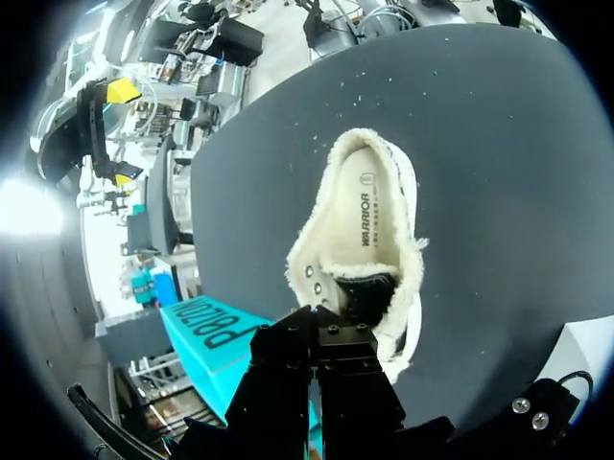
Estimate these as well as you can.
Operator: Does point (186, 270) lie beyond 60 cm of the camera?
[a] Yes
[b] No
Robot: [a]
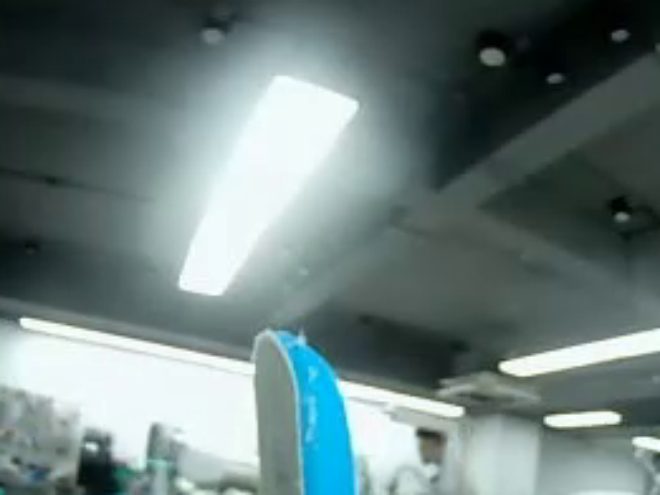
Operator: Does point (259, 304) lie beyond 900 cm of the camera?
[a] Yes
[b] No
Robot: [b]
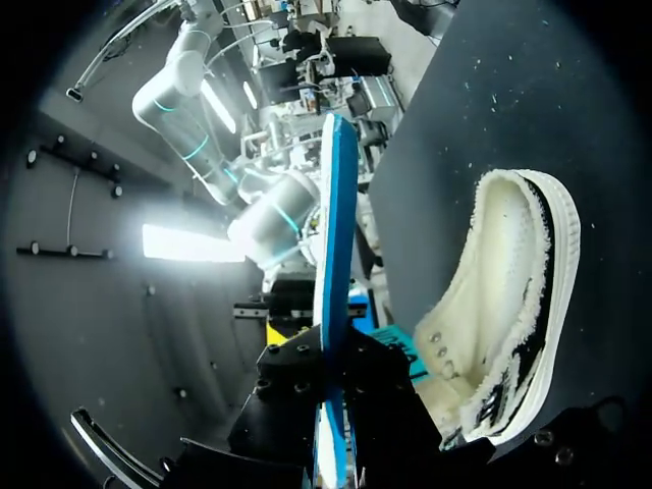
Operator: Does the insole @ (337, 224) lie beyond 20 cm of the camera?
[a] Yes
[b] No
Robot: [b]
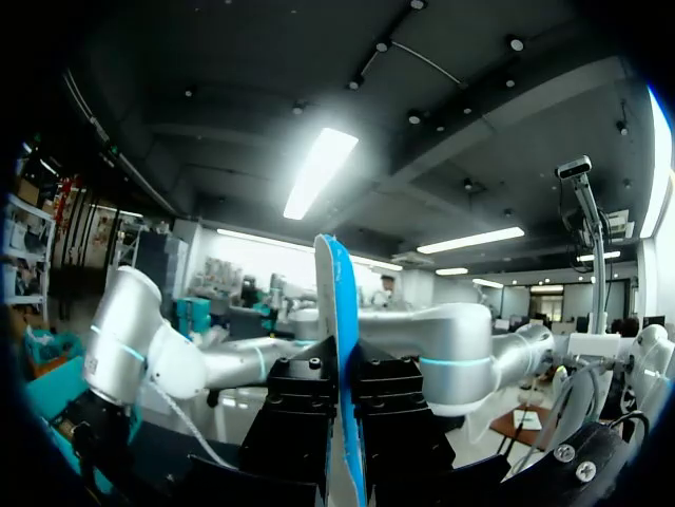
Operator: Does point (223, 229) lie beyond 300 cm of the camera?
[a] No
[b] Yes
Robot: [b]
